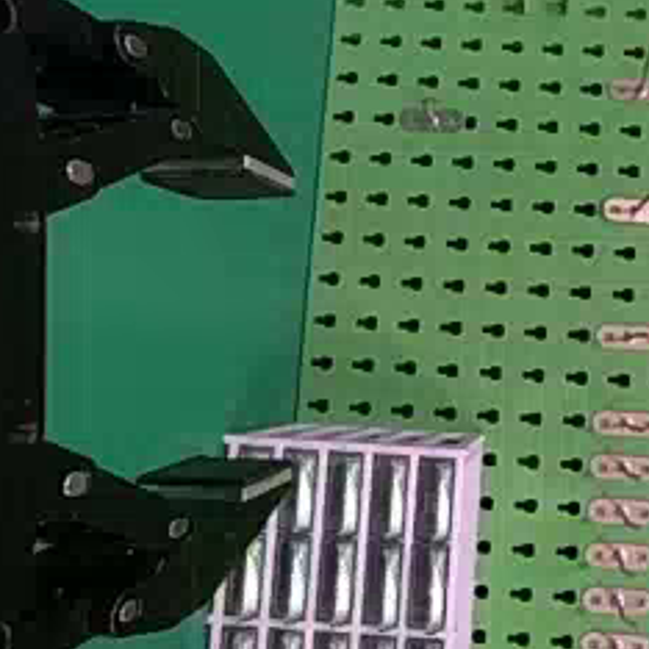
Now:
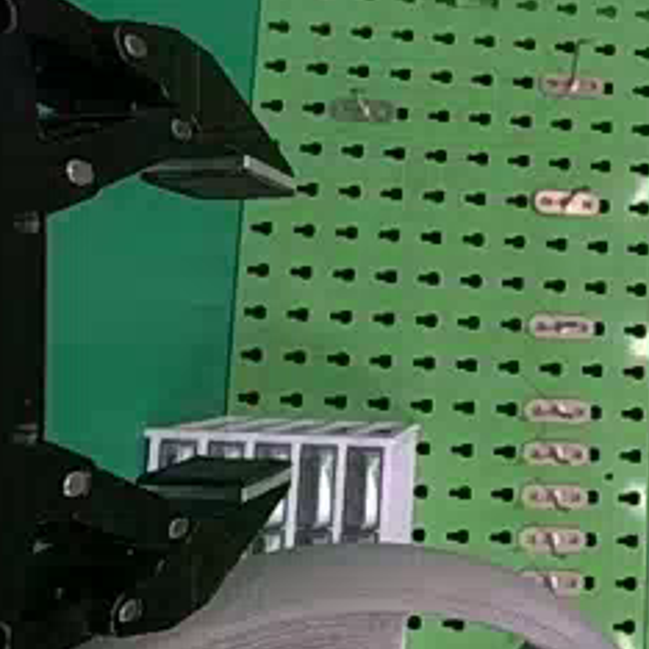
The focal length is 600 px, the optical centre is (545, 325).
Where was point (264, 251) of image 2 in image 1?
[334, 260]
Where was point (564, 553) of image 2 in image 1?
[632, 570]
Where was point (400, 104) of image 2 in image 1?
[469, 113]
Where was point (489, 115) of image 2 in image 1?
[557, 123]
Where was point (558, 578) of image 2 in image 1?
[626, 596]
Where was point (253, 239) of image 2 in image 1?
[324, 249]
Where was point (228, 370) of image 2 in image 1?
[299, 378]
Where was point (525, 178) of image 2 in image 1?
[593, 186]
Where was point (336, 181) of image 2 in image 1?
[405, 190]
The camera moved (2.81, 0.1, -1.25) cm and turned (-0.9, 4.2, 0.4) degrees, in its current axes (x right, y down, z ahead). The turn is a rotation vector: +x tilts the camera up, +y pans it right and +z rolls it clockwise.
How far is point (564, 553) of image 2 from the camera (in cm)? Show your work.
Same point in image 1: (632, 570)
Lens distortion: small
Without the rotation = (632, 570) rotated by (0.9, -4.2, -0.4) degrees = (589, 557)
Parallax in x = 589 − 564 = 25 px
Pixels from centre = 589 − 545 = 44 px
Depth = (focal length × move right − pixels from centre × move ahead) / parallax = (600 × 2.81 − 44 × (-1.25)) / 25 = (1686 − (-55)) / 25 = 1741 / 25 = 69.6 cm
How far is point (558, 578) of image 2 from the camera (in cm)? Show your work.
Same point in image 1: (626, 596)
Lens distortion: small
Without the rotation = (626, 596) rotated by (0.9, -4.2, -0.4) degrees = (583, 582)
Parallax in x = 583 − 558 = 25 px
Pixels from centre = 583 − 545 = 38 px
Depth = (focal length × move right − pixels from centre × move ahead) / parallax = (600 × 2.81 − 38 × (-1.25)) / 25 = (1686 − (-47.5)) / 25 = 1733.5 / 25 = 69.3 cm
